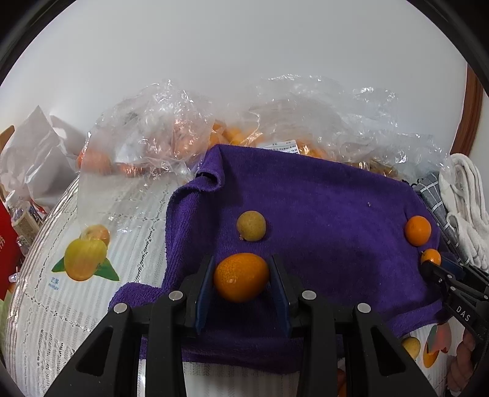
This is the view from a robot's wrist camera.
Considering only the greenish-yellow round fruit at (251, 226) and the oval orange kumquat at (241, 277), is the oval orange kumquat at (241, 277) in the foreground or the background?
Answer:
The foreground.
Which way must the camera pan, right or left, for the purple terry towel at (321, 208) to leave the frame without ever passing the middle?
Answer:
Left.
